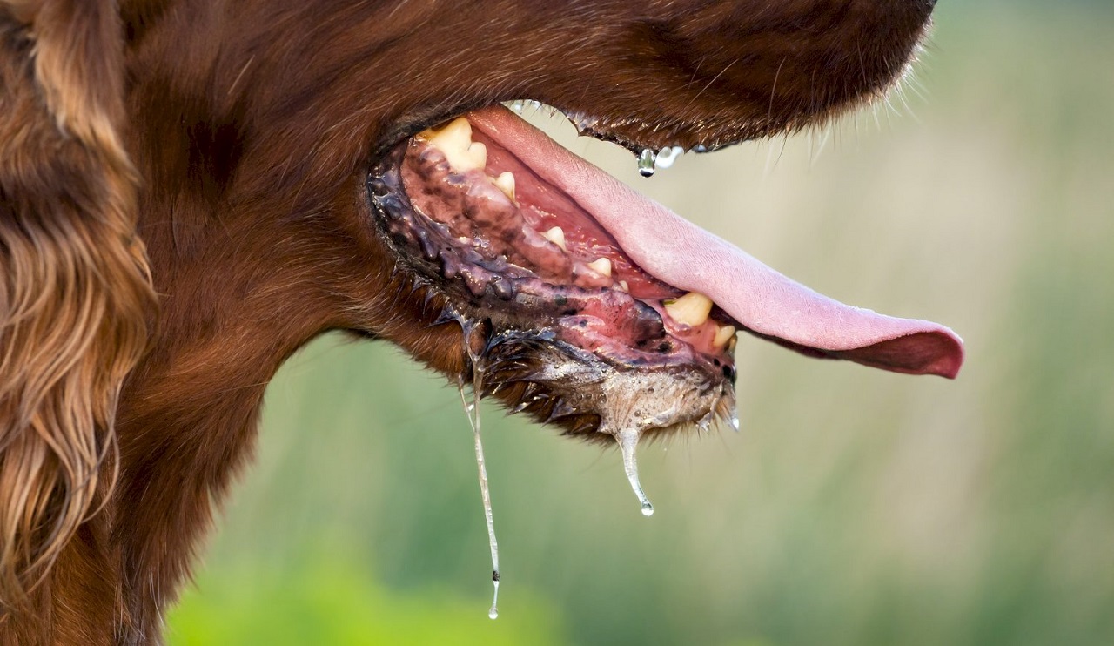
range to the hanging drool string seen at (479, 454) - 43.4 cm
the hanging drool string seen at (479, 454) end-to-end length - 7.3 cm
